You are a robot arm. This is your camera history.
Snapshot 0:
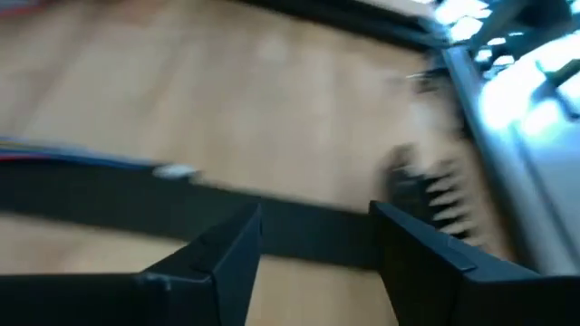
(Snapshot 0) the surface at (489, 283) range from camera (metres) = 0.053
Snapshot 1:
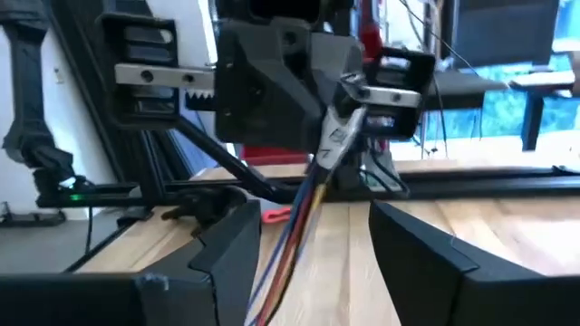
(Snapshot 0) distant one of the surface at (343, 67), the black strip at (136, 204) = surface at (343, 67)
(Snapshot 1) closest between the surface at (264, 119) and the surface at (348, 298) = surface at (264, 119)
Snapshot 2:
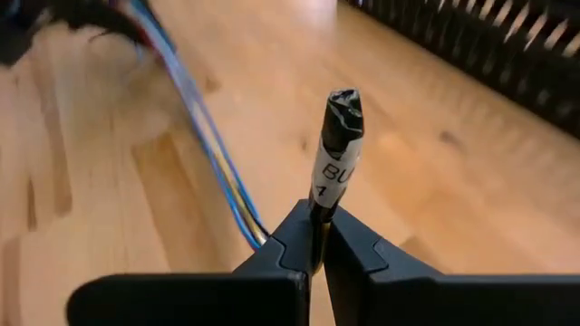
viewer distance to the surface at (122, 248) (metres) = 0.175
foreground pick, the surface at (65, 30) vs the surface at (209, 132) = surface at (209, 132)
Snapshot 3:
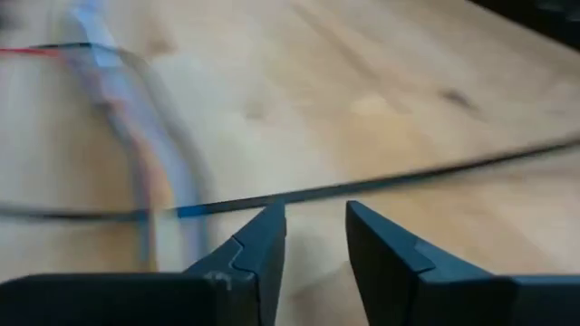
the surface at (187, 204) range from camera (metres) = 0.140
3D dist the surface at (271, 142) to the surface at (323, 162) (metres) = 0.029
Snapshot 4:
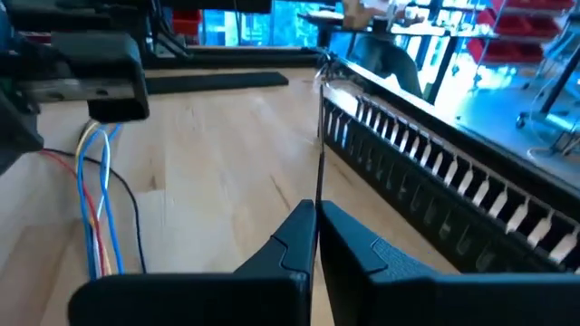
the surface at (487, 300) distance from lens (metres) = 0.034
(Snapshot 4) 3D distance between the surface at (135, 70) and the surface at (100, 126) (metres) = 0.207
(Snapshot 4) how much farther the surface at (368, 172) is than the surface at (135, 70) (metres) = 0.116
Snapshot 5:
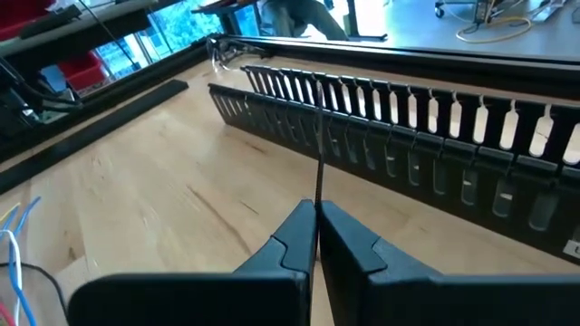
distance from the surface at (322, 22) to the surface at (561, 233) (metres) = 2.780
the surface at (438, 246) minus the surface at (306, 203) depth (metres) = 0.048
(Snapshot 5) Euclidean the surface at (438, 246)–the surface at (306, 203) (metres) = 0.090
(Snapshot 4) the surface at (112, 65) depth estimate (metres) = 0.141
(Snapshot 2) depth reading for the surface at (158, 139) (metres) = 0.223
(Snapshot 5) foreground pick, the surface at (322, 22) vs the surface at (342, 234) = surface at (342, 234)
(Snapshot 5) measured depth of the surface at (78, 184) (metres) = 0.309
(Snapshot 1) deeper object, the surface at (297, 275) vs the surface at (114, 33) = surface at (297, 275)
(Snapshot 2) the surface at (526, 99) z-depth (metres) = 0.213
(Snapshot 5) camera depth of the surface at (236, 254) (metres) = 0.180
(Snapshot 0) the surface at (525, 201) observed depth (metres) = 0.309
